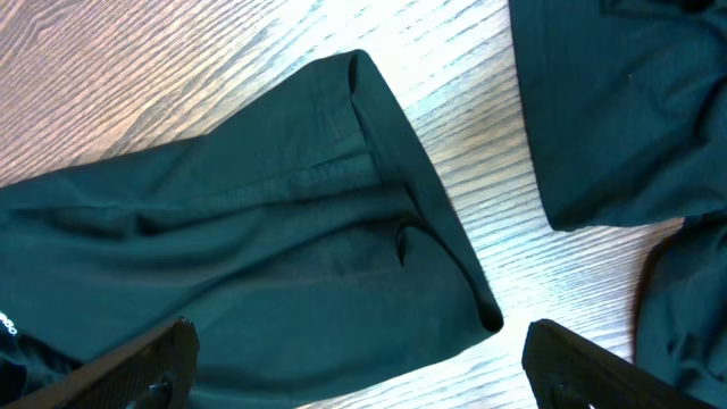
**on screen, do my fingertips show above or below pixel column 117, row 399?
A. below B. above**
B

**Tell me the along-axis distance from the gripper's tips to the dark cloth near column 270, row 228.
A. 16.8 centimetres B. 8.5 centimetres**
A

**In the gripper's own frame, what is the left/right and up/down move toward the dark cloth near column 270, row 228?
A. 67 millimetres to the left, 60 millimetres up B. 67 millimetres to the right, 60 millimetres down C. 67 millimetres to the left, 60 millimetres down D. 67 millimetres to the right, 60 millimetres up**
C

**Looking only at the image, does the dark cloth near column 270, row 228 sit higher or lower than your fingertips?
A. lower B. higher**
B

